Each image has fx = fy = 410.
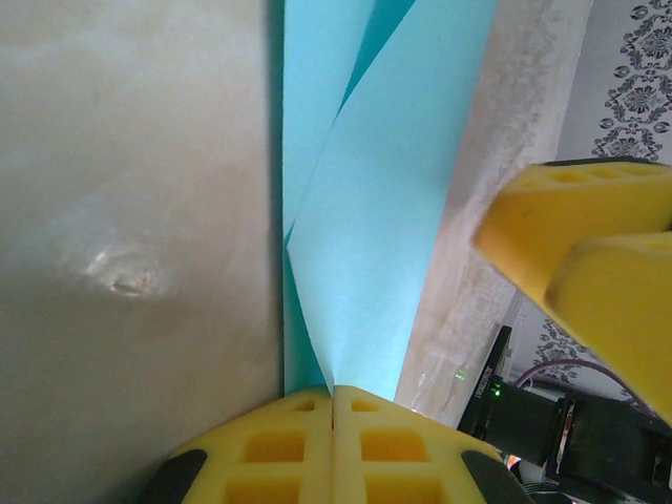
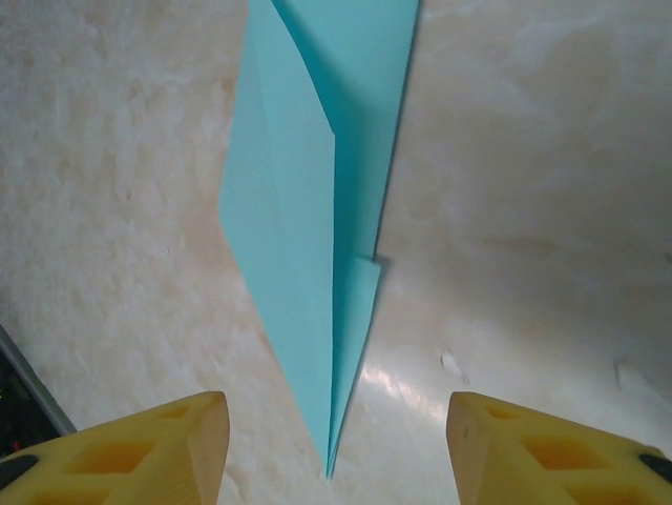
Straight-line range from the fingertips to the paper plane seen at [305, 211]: 103 mm.
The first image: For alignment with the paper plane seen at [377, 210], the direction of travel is right.
